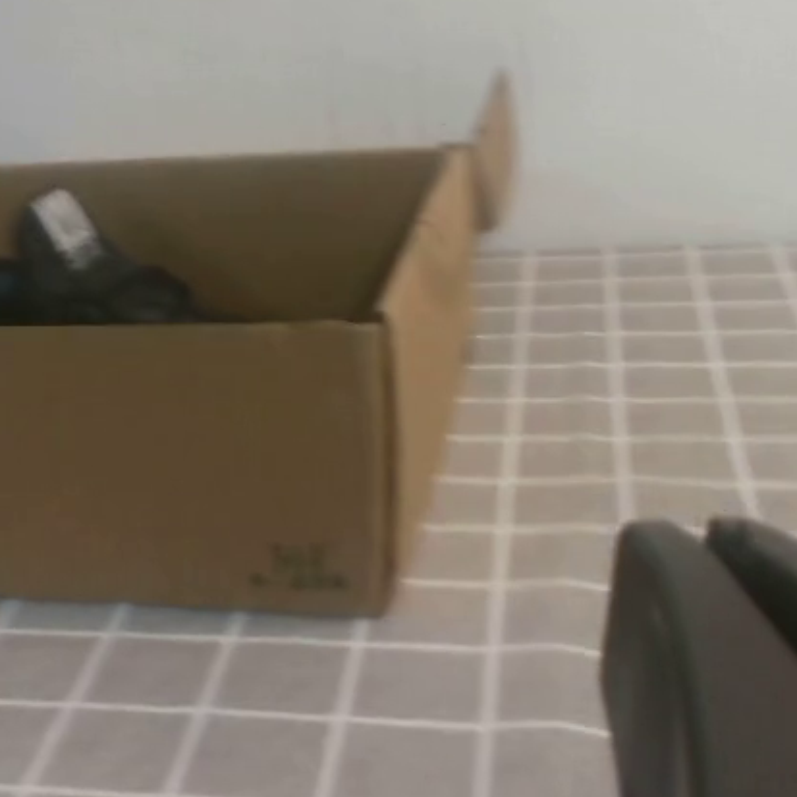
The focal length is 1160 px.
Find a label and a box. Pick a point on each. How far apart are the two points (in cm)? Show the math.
Label: pixel (70, 228), depth ≈ 49.5 cm
Box: pixel (246, 464), depth ≈ 41.2 cm
Offset across the image ≈ 12.1 cm
Depth offset = 49.5 − 41.2 = 8.3 cm
Total distance = √(offset across the image² + depth offset²) = √(12.1² + 8.3²) = 14.7 cm
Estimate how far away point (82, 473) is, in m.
0.432
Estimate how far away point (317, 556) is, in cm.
42.4
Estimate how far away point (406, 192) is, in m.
0.564
